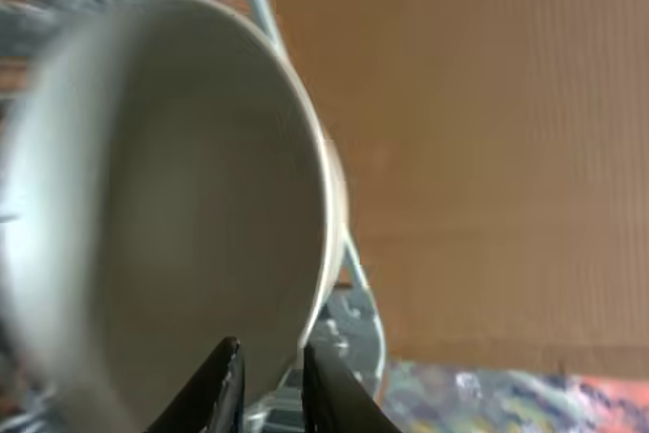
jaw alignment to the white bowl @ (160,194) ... 45 millimetres left / 5 millimetres up
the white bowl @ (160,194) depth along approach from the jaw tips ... 83 millimetres
